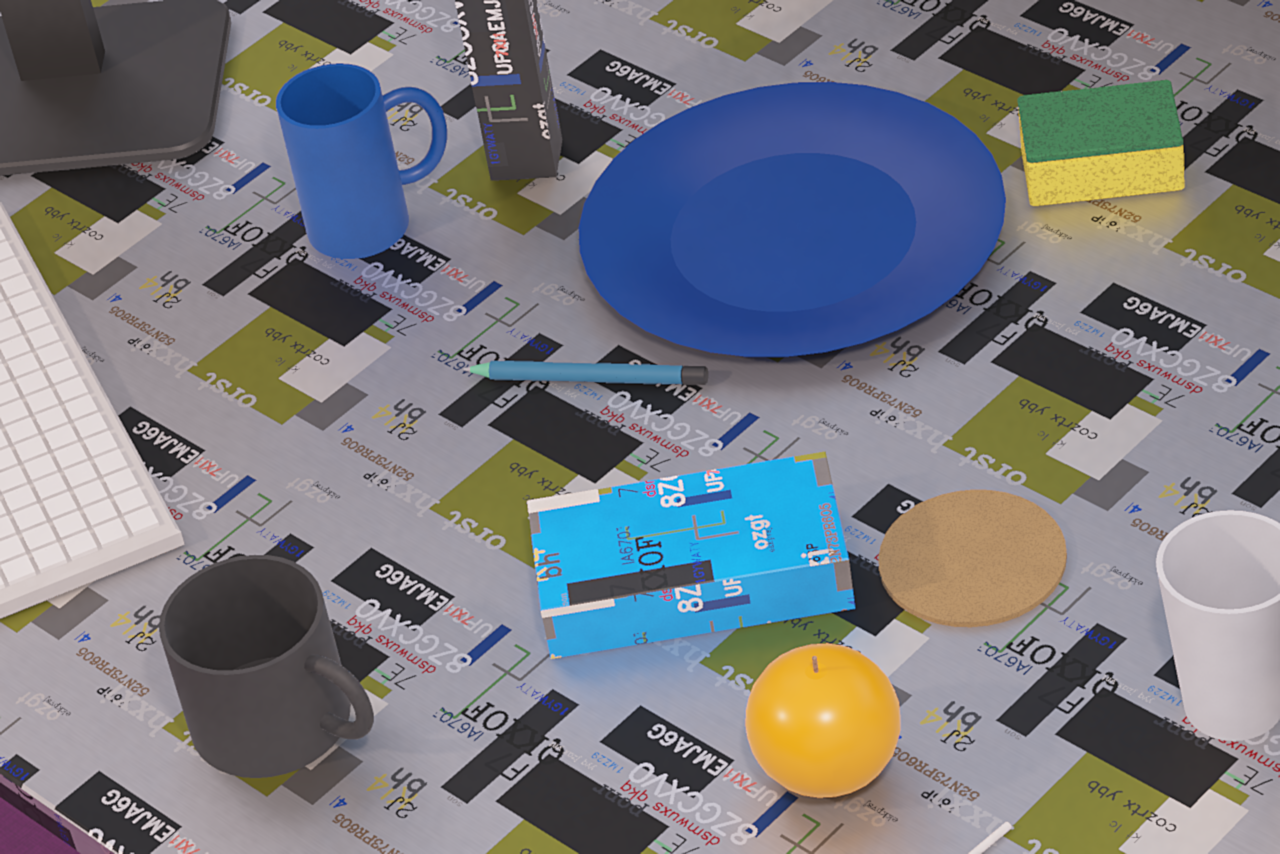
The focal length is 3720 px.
[INFO] the cup near column 1225, row 620 camera distance: 1.87 m
[INFO] the plate near column 792, row 219 camera range: 2.30 m
[INFO] the marker near column 592, row 372 range from camera: 2.21 m
